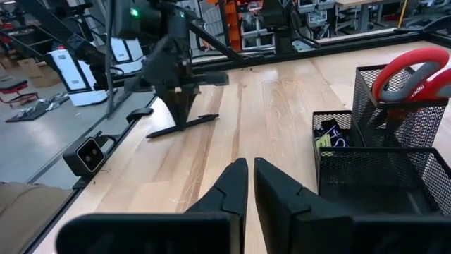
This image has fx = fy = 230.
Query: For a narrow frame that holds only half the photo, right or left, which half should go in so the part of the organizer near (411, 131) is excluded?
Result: left
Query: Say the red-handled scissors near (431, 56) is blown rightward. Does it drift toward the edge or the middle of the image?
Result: the edge
